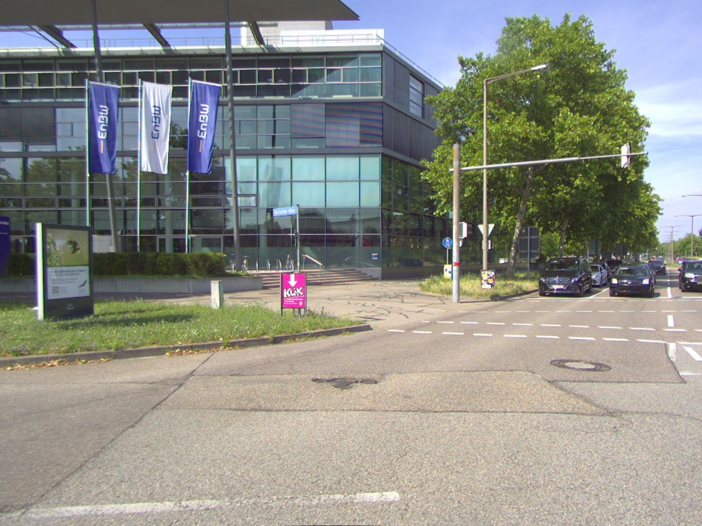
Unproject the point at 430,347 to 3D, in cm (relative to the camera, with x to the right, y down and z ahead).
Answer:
(152, 155, 833)

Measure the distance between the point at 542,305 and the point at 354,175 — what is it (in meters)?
19.8

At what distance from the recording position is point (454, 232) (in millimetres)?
17808

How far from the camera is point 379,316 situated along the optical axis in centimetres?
1282

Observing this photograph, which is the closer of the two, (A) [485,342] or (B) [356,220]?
(A) [485,342]

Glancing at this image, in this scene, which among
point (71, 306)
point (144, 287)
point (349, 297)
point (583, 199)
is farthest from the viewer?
point (583, 199)

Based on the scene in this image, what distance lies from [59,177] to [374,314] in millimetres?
37976

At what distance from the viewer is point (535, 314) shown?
1325 centimetres

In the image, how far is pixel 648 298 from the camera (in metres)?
18.0

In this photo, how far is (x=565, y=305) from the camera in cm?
1569

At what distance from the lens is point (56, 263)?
10.9m

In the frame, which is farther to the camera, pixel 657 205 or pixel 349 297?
pixel 657 205

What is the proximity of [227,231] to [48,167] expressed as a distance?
1690 cm

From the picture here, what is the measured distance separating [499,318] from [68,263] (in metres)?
11.8

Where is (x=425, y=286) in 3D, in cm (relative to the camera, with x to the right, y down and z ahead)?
(385, 118, 2267)

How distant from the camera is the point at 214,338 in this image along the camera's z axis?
8.75m

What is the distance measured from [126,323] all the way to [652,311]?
14889 millimetres

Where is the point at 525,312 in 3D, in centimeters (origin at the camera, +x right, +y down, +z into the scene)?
(545, 150, 1369)

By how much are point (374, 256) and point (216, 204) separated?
496 inches

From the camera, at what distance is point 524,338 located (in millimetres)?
9223

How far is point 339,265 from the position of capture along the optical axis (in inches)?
1291

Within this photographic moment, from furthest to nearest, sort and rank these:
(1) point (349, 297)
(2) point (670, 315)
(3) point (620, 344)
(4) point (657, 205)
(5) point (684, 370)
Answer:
1. (4) point (657, 205)
2. (1) point (349, 297)
3. (2) point (670, 315)
4. (3) point (620, 344)
5. (5) point (684, 370)
